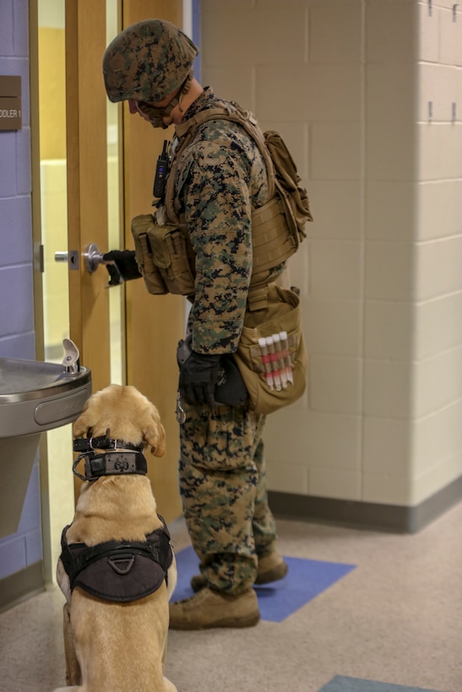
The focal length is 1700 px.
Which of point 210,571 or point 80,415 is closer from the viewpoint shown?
point 80,415

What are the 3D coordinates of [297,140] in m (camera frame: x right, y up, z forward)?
(0.25, 0.78, 6.47)

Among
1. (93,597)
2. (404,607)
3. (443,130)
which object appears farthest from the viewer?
(443,130)

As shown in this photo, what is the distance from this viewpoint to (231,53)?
6.56 meters

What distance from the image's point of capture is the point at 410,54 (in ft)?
20.1

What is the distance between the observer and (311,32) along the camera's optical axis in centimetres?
635

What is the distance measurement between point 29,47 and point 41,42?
92mm

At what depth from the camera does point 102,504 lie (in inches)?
150

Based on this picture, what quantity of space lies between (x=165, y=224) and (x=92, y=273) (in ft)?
1.13

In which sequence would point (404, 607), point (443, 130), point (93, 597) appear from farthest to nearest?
1. point (443, 130)
2. point (404, 607)
3. point (93, 597)

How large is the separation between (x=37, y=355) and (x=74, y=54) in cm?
104

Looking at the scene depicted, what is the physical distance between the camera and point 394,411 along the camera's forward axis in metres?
6.48

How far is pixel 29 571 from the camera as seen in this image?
5.54 metres

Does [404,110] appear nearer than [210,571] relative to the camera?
No

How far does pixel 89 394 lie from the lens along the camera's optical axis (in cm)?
432

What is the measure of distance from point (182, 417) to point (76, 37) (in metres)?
1.12

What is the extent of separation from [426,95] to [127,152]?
3.94ft

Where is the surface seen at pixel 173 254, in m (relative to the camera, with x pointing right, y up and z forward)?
(-0.16, 0.26, 4.84)

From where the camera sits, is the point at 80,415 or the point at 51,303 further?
the point at 51,303

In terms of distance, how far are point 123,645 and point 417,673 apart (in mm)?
1430

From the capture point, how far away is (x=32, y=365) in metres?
4.54

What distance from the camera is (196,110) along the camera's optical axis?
4.84 meters

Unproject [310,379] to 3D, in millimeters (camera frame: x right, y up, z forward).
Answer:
(310, -130, 6651)
